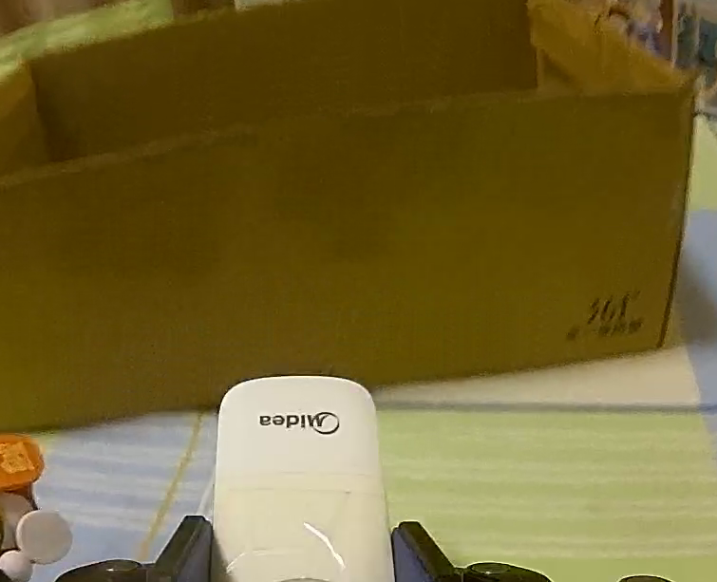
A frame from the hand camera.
Operator: From where the camera sits, does point <621, 279> lie nearer than point <593, 110>?
Robot: No.
Operator: Say which is nearer to the lens: point <628, 352> or point <155, 178>.
Robot: Point <155, 178>.
Operator: How far is point <266, 347> from where the picture was taken?
Robot: 29.4 cm.
Operator: What's the camera's distance to point <623, 453>?
Robot: 27.0 cm.
Operator: is point <547, 293> further away than 20 cm from cam
Robot: Yes.
Operator: Can you measure point <621, 279> to point <155, 178>?
Robot: 19.1 cm.
